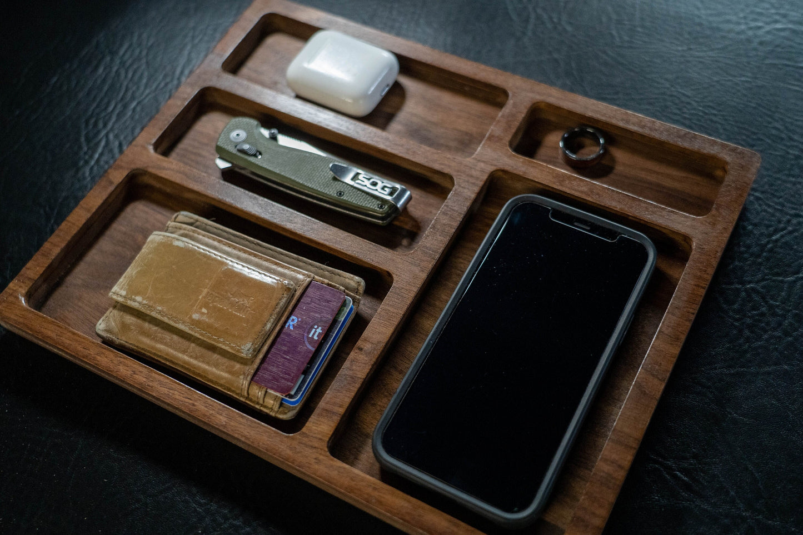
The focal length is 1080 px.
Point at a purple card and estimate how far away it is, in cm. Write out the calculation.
Position in the image: (299, 338)
Endpoints: (267, 388), (331, 286)
Apparent span = √((331 − 267)² + (388 − 286)²) = 120 px
Physical span ≈ 5.1 cm
Depth = focal length × physical span / apparent span = 1080 × 5.1 / 120 = 45.9 cm
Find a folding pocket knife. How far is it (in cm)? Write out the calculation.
Position in the image: (308, 172)
Endpoints: (220, 136), (402, 209)
Apparent span = √((402 − 220)² + (209 − 136)²) = 196 px
Physical span ≈ 9.3 cm
Depth = focal length × physical span / apparent span = 1080 × 9.3 / 196 = 51.2 cm
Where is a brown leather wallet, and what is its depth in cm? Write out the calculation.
Position in the image: (214, 304)
Endpoints: (115, 301), (355, 308)
Apparent span = √((355 − 115)² + (308 − 301)²) = 240 px
Physical span ≈ 10.5 cm
Depth = focal length × physical span / apparent span = 1080 × 10.5 / 240 = 47.2 cm
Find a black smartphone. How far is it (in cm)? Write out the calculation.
Position in the image: (515, 359)
Endpoints: (441, 491), (595, 217)
Apparent span = √((595 − 441)² + (491 − 217)²) = 314 px
Physical span ≈ 13.4 cm
Depth = focal length × physical span / apparent span = 1080 × 13.4 / 314 = 46.1 cm
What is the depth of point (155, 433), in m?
0.485
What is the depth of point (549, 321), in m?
0.465
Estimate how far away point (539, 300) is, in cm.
47.1
